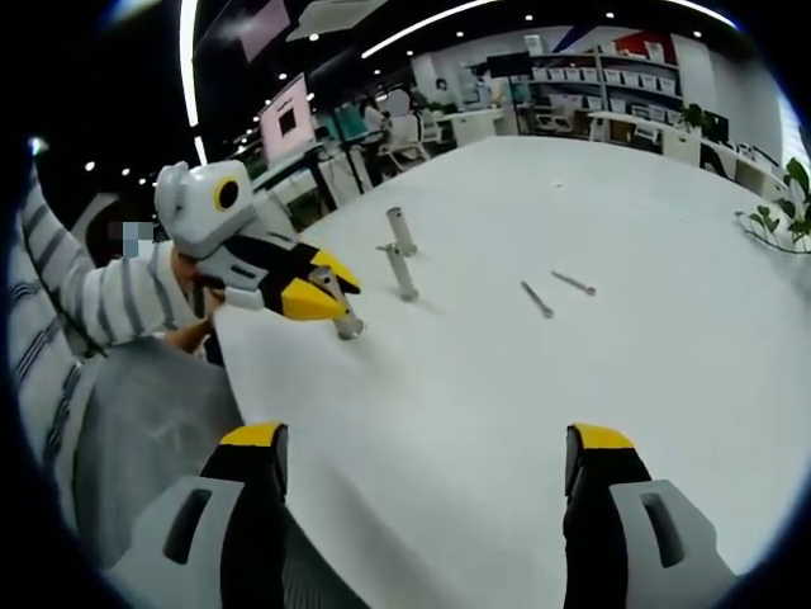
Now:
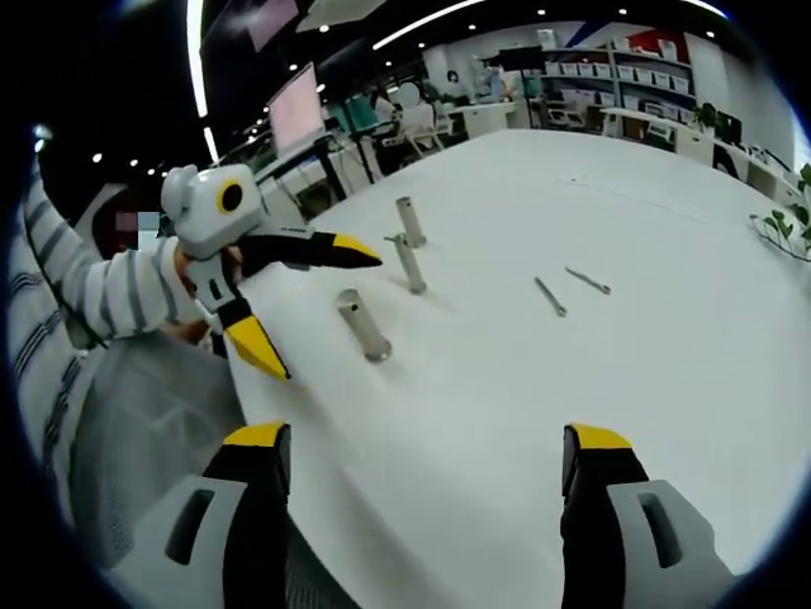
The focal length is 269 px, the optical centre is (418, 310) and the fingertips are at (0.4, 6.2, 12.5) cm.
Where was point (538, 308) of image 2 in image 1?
[527, 311]
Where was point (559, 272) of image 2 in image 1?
[545, 275]
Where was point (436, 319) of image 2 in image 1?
[428, 324]
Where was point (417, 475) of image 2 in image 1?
[412, 473]
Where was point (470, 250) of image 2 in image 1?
[460, 257]
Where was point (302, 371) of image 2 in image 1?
[297, 376]
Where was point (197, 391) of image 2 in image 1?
[193, 399]
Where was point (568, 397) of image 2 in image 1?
[558, 396]
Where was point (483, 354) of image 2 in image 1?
[473, 356]
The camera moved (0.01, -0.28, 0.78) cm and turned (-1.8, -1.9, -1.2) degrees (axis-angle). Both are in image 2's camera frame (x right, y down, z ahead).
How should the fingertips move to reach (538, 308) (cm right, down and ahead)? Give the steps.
In image 1: (527, 311)
Lens distortion: small
Without the rotation = (527, 311) rotated by (1.8, 1.9, 1.2) degrees = (538, 305)
Parallax in y = 305 - 308 = -3 px, too small to triangulate
Depth ~ 21.1 cm
Right of the camera ~ 10.2 cm
Down from the camera ~ -0.2 cm
Offset = (right, down, depth) - fingertips = (10.2, -0.2, 21.1) - (0.4, 6.2, 12.5) = (9.8, -6.4, 8.6) cm
Is that point where the fingertips would close? no
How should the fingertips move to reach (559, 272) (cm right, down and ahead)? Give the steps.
In image 1: (545, 275)
Lens distortion: too large to triangulate
Depth ~ 23.5 cm
Right of the camera ~ 13.8 cm
Down from the camera ~ -3.7 cm
Offset = (right, down, depth) - fingertips = (13.8, -3.7, 23.5) - (0.4, 6.2, 12.5) = (13.4, -9.9, 11.0) cm
Is that point where the fingertips would close? no
